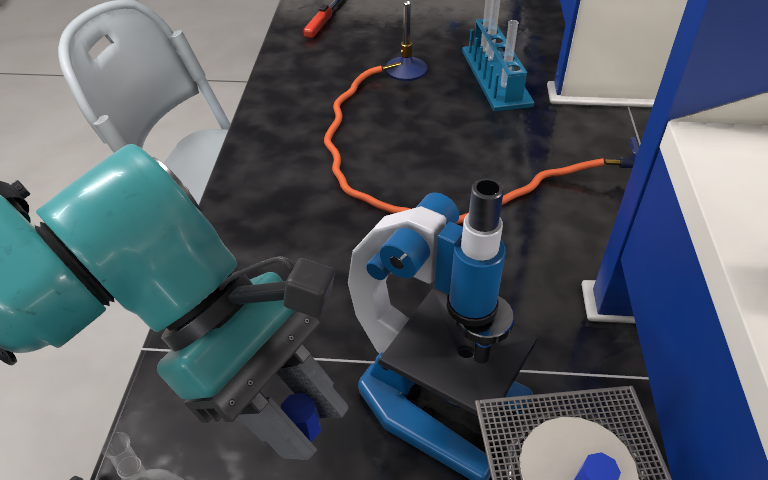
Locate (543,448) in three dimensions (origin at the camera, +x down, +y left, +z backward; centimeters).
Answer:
(16.3, -12.5, -52.5)

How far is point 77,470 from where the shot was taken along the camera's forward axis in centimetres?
167.4

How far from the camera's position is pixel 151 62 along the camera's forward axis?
168.1 cm

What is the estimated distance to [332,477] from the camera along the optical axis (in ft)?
2.358

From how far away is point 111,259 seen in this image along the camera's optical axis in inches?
15.91

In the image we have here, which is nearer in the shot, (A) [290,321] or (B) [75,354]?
(A) [290,321]

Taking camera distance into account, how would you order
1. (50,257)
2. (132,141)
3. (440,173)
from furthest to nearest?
(132,141)
(440,173)
(50,257)

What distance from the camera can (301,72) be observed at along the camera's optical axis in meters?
1.284

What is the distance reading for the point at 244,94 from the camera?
1234 millimetres

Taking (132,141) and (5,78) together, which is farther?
(5,78)

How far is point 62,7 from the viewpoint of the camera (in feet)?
11.185

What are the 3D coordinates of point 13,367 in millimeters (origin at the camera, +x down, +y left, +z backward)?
(359, 1042, -1890)

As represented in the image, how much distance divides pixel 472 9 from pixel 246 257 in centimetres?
82.7

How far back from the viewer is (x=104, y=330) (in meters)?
1.978

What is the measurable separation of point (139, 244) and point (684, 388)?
0.456 meters

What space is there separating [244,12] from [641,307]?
10.085 ft

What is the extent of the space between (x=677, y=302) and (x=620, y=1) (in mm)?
651

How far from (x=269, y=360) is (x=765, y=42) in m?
0.494

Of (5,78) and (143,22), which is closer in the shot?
(143,22)

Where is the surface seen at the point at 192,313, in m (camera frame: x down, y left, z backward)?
(0.048, 0.124, -0.436)

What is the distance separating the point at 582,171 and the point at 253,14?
2.664 meters

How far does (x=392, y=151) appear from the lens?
3.646 feet

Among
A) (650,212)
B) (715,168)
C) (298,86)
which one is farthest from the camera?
(298,86)
